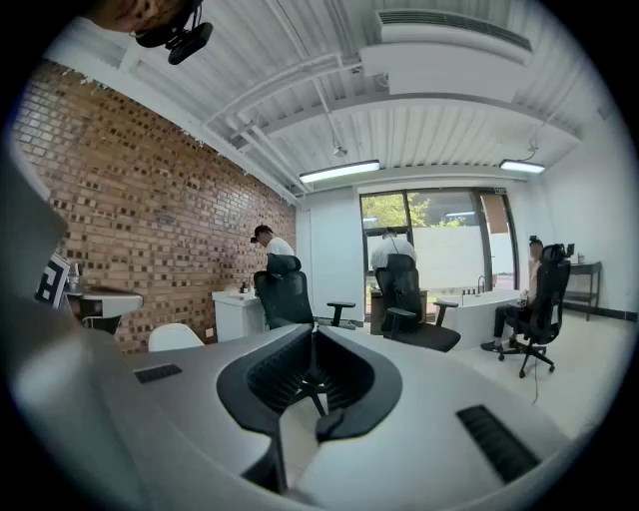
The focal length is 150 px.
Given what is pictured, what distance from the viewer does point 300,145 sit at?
206.4 cm

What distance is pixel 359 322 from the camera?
100.02 inches

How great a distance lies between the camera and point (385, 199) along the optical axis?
2.90 meters

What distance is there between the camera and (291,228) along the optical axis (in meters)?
3.10

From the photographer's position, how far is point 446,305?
1.00 metres

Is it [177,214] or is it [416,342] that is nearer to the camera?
[416,342]

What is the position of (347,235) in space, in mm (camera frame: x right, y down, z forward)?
(646, -260, 2878)

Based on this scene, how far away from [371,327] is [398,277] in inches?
39.86

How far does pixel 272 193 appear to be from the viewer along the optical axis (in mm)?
2543

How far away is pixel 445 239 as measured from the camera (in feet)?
8.01

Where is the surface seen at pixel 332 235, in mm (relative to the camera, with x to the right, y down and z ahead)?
(365, -267, 2978)

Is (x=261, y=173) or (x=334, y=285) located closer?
(x=261, y=173)

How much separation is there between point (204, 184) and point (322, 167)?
205.2 centimetres

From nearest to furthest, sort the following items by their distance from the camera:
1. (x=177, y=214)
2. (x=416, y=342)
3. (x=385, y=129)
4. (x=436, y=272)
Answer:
(x=416, y=342) < (x=177, y=214) < (x=385, y=129) < (x=436, y=272)

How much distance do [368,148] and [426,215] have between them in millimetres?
1767

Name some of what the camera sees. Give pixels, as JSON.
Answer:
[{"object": "seated person", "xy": [531, 280]}]

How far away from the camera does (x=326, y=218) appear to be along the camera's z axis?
3056mm

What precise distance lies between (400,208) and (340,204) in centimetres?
124.4
